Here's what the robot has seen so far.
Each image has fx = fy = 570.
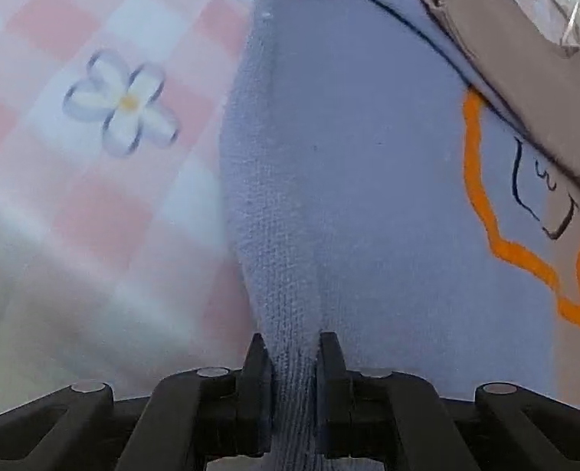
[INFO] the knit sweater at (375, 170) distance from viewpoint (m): 0.22
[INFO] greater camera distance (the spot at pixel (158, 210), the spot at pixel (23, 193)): spot at pixel (158, 210)
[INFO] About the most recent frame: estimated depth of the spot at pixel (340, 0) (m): 0.26
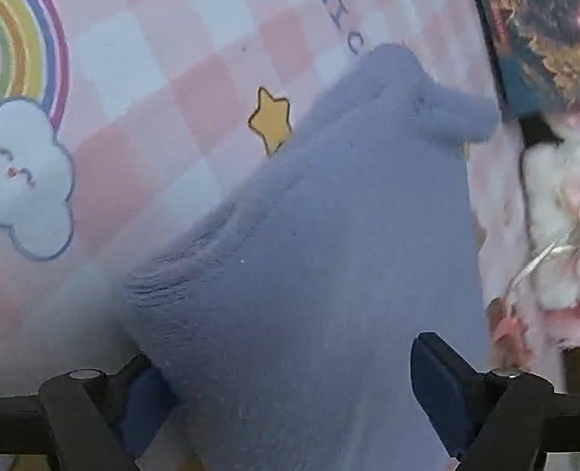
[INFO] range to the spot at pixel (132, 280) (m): 0.15
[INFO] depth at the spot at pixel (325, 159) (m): 0.21
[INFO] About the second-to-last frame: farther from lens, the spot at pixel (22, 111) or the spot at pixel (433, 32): spot at pixel (433, 32)
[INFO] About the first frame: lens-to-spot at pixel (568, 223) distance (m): 0.31
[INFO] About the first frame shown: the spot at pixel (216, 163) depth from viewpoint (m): 0.19
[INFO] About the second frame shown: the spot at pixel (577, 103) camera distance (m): 0.43
